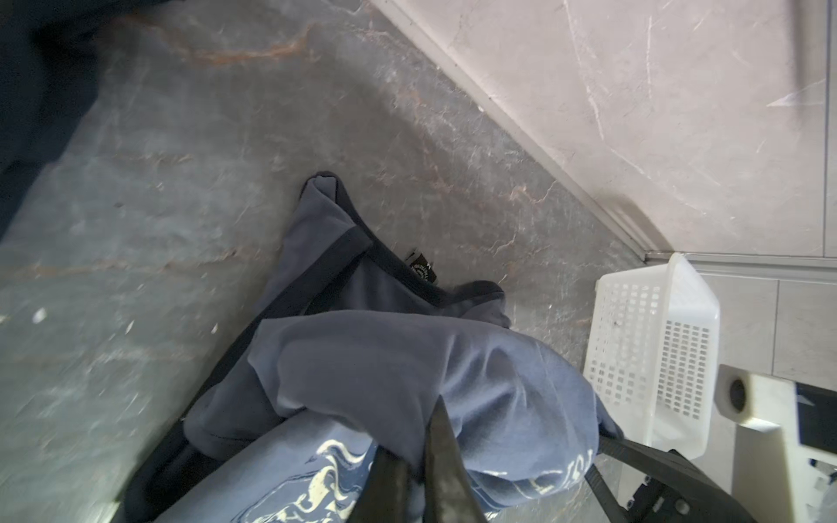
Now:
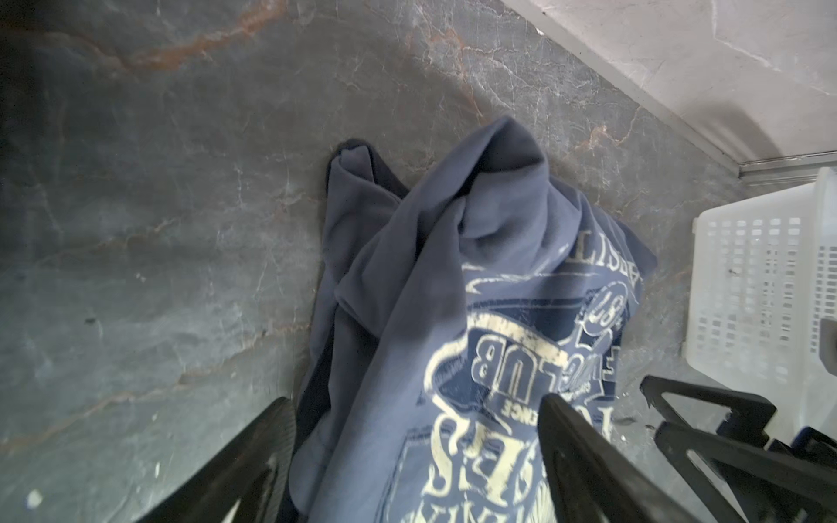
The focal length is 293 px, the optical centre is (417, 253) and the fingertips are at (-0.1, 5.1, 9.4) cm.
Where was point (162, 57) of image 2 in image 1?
[215, 57]
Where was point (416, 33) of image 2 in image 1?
[388, 87]
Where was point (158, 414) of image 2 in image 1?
[142, 285]
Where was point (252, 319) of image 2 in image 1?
[228, 240]
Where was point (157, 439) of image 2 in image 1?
[136, 303]
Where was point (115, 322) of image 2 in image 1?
[134, 211]
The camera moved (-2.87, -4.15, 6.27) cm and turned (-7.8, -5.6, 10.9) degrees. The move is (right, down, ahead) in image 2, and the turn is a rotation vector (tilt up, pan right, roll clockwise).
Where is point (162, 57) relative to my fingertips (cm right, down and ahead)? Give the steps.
In image 1: (215, 57)
Lens distortion: small, but non-square pixels can throw off triangulation
Depth by eye ~ 11.8 cm
Right of the camera ~ -10.3 cm
Down from the camera ~ -7.4 cm
Offset = (right, down, depth) - fingertips = (-10.3, -7.4, 11.8) - (-0.1, 5.1, 9.4) = (-10.2, -12.5, 2.4) cm
Between the fingers? no
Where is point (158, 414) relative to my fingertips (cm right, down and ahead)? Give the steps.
In image 1: (142, 285)
Lens distortion: small
With the camera's turn undone = (142, 285) rotated by (7.8, 5.6, -10.9) degrees = (201, 288)
Parallax in y = 288 - 414 = -126 px
Pixels from centre = 288 - 253 = 35 px
Depth = (focal length * move down - pixels from centre * move ahead) / parallax = (293 * (-4.15) - 35 * 6.27) / (-126) = (-1215.95 - 219.45) / (-126) = -1435.4 / (-126) = 11.4 cm
Right of the camera ~ -10.1 cm
Down from the camera ~ 5.9 cm
Offset = (right, down, depth) - fingertips = (-10.1, 5.9, 11.4) - (-0.1, 5.1, 9.4) = (-10.0, 0.8, 2.0) cm
Between the fingers? no
